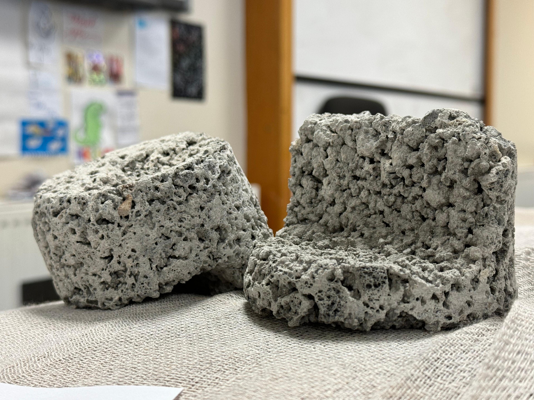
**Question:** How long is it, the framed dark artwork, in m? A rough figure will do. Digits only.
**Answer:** 0.3

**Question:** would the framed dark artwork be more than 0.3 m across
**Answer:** No

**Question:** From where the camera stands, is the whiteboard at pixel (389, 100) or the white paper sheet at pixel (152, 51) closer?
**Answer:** white paper sheet

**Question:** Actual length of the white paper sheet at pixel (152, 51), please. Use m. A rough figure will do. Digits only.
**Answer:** 0.3

